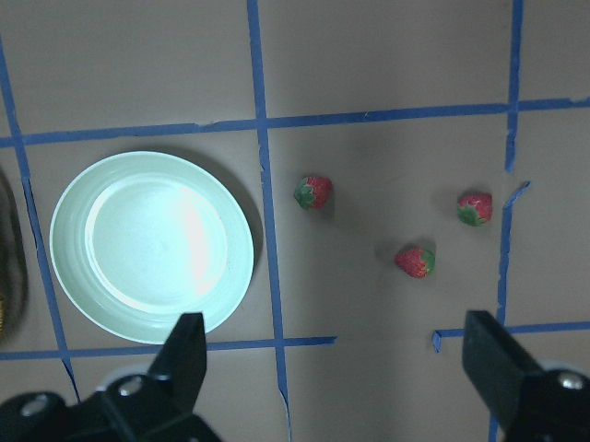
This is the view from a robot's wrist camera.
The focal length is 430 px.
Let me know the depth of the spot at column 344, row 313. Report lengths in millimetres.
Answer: ~465 millimetres
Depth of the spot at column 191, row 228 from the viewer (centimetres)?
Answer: ~43.5 centimetres
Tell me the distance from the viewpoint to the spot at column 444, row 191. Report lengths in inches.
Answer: ~16.9 inches
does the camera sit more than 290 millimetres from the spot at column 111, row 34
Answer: yes
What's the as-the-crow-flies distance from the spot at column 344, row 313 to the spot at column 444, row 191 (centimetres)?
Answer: ~16.6 centimetres
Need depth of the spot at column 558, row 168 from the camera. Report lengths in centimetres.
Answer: ~42.3 centimetres
